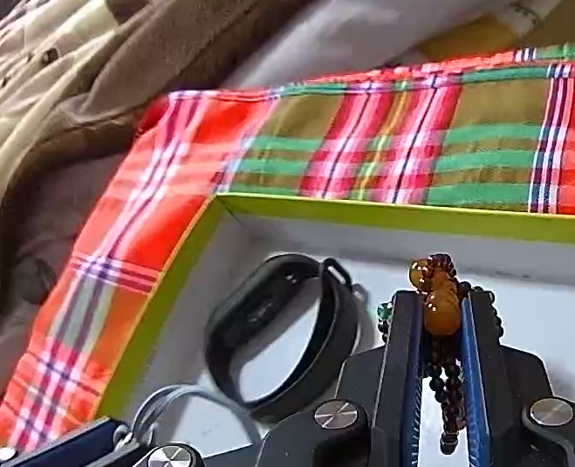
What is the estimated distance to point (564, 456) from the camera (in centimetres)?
6.5

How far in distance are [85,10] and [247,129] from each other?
2.121 ft

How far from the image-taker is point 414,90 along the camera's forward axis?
0.25 metres

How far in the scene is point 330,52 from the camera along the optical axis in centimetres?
41.5

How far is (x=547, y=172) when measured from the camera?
18.0 cm

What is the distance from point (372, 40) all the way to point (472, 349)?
0.37 m

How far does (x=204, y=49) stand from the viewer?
44.2cm

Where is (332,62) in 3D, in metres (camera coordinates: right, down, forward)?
(0.033, -0.137, 0.418)

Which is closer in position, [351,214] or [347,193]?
[351,214]

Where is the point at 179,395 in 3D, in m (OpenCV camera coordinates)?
(-0.048, 0.068, 0.218)

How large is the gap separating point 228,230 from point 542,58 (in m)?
0.17

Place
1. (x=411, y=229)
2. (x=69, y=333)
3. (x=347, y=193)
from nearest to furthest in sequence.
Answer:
(x=411, y=229), (x=347, y=193), (x=69, y=333)

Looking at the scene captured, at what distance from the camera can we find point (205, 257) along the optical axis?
23.1 cm

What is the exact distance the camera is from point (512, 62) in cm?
22.9

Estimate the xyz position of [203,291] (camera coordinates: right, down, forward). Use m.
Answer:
(-0.037, 0.025, 0.231)

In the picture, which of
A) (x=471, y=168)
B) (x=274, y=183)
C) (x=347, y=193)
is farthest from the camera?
(x=274, y=183)

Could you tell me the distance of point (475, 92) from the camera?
8.89 inches

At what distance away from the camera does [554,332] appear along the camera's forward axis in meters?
0.15

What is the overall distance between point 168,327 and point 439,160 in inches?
5.23

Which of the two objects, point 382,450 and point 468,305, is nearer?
point 382,450

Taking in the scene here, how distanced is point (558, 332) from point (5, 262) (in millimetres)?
455

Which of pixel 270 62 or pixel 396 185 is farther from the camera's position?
pixel 270 62

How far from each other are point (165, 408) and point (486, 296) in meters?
0.16
